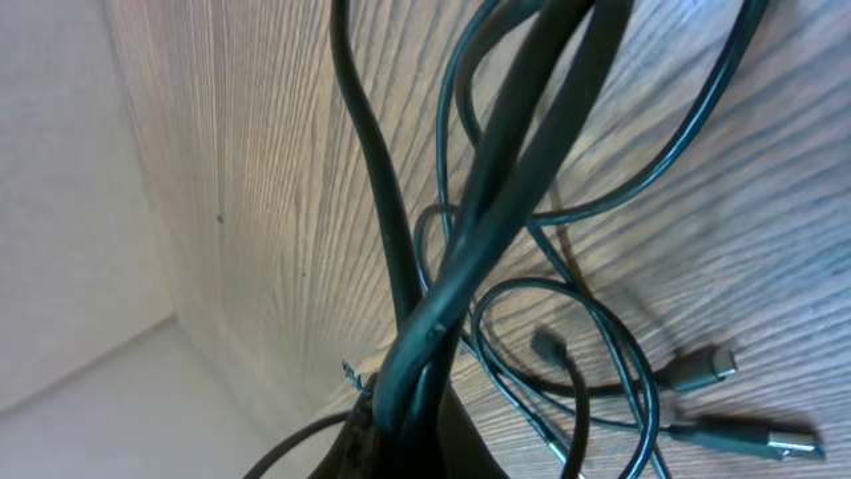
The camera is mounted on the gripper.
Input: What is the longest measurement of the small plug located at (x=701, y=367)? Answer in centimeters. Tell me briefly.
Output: close to 3.0 cm
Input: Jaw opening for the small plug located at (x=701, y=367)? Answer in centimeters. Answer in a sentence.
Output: It measures about 1.3 cm.
